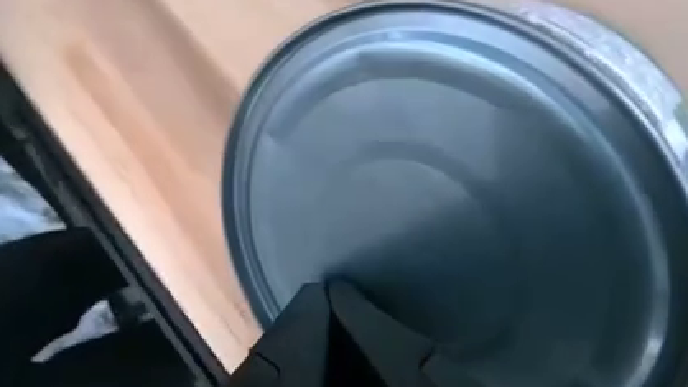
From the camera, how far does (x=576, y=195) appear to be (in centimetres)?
8.5

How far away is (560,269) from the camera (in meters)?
0.089

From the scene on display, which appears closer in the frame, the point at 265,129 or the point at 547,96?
the point at 547,96

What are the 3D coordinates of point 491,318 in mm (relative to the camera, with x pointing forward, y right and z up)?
(96, 25, -22)

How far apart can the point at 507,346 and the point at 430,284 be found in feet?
0.055

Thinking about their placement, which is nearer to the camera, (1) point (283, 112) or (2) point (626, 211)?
(2) point (626, 211)

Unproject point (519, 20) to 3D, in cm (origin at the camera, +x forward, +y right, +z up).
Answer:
(8.4, 2.6, 2.6)

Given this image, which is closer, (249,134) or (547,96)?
(547,96)

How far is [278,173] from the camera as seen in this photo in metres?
0.110

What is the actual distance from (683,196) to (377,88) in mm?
48

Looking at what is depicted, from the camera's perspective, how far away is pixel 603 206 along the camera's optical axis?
0.084 m

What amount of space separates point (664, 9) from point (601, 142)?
0.046 meters

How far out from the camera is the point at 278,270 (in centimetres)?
11.6

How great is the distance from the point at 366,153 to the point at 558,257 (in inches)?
1.43

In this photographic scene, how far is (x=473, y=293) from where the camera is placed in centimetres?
9.6

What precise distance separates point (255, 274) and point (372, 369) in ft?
0.177

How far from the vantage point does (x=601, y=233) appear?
0.278 ft

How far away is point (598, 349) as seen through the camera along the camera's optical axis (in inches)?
3.53

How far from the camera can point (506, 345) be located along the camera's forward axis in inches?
3.79

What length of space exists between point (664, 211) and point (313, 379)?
55 mm

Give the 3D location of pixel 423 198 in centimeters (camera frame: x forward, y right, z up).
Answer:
(9.6, 1.4, -0.1)
